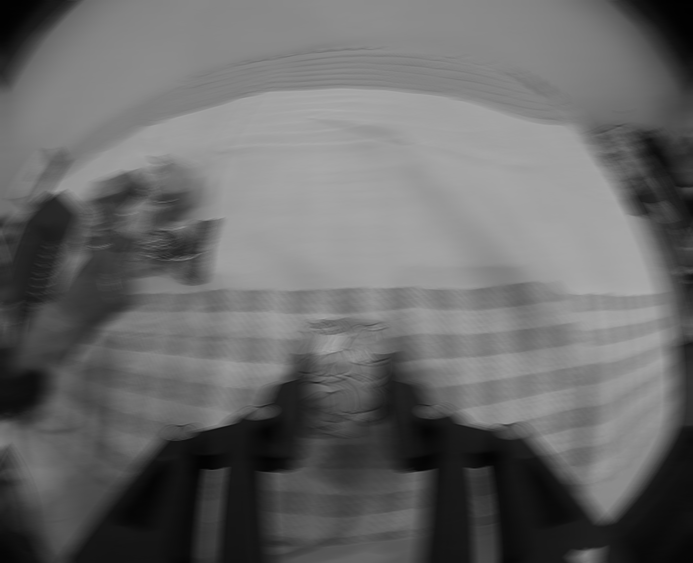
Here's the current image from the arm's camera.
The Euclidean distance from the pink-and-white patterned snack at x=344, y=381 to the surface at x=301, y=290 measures 5.4 centimetres.
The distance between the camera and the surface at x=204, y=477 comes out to 5.8 centimetres.
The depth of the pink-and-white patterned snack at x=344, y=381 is 9.9 centimetres.
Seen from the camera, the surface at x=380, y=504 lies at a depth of 9.3 centimetres.
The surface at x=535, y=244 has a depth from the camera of 14.1 centimetres.
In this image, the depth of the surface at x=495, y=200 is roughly 15.5 centimetres.
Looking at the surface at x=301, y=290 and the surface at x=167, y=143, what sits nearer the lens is the surface at x=301, y=290.
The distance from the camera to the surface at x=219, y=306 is 13.2 centimetres.
